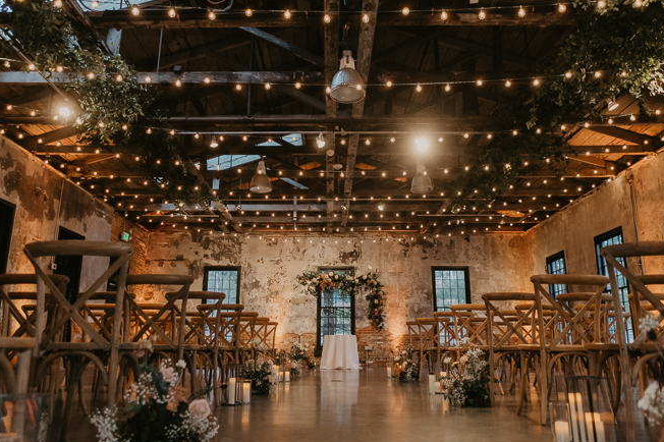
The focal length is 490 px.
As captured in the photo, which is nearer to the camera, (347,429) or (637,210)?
(347,429)

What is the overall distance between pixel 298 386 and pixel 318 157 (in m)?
5.02

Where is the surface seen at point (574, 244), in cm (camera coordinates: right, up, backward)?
(574, -56, -1127)

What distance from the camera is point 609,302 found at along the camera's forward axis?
4425mm

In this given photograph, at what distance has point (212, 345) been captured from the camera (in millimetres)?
4496

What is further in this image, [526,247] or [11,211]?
[526,247]

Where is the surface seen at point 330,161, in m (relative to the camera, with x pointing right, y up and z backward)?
(-0.02, 1.05, -8.58)

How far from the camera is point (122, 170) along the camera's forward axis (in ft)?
32.9

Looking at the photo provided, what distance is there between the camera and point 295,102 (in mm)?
8576

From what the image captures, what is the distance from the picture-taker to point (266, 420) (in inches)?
130

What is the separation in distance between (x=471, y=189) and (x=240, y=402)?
5.88 metres

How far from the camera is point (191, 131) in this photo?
6.93 meters

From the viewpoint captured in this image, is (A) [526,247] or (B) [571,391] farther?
(A) [526,247]

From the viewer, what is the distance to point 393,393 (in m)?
5.21

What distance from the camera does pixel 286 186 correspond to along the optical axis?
11238 mm

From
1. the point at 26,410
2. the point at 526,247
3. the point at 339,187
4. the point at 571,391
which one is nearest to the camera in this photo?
the point at 26,410

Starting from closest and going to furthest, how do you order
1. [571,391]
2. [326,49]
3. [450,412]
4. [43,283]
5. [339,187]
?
1. [571,391]
2. [43,283]
3. [450,412]
4. [326,49]
5. [339,187]

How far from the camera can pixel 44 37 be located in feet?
14.2

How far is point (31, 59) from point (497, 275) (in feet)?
40.7

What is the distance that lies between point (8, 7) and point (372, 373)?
8.19 m

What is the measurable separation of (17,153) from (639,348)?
29.8 ft

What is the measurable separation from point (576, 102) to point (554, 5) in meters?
1.54

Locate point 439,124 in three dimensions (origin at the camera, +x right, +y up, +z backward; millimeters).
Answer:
(1501, 1342, -6720)
